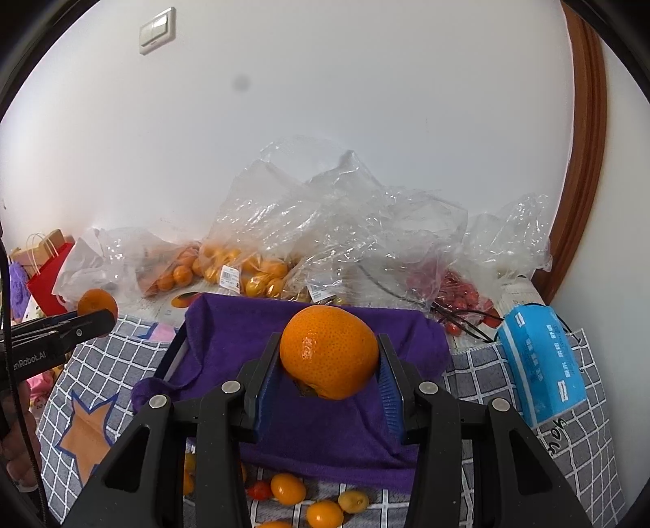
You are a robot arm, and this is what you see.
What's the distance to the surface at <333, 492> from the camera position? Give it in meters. 0.176m
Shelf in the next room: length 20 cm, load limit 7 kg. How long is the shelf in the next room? 20 cm
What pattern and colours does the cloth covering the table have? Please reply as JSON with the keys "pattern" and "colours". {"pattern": "grid", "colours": ["grey", "white"]}
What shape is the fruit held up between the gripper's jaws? Round, like a ball
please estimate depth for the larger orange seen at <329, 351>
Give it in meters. 0.091m
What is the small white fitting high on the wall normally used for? Switching lights on and off
